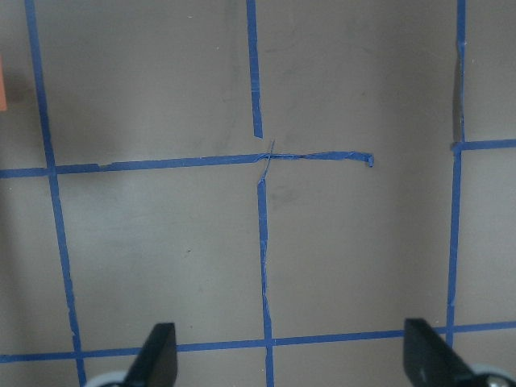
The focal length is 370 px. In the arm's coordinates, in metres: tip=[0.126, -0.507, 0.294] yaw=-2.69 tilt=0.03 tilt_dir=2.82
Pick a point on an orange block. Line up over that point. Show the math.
Orange block: at (2, 98)
Going straight down, the gripper lands at: (266, 214)
Offset right in the picture: about -0.256 m
Offset up in the picture: about 0.132 m
Picture right, in the arm's axes = (cos(yaw), sin(yaw)) = (cos(-2.69), sin(-2.69)) = (-0.900, -0.436)
Picture up, in the arm's axes = (-sin(yaw), cos(yaw)) = (0.436, -0.900)
Move = offset right * picture right + offset up * picture up = -0.256 * (-0.900, -0.436) + 0.132 * (0.436, -0.900) = (0.288, -0.007) m
Goal = tip + move = (0.126, -0.507) + (0.288, -0.007) = (0.414, -0.514) m
Distance to move = sqrt(0.288^2 + (-0.007)^2) = 0.288 m
Lined up to begin with (within 0.02 m)? 0.288 >= 0.02, so no
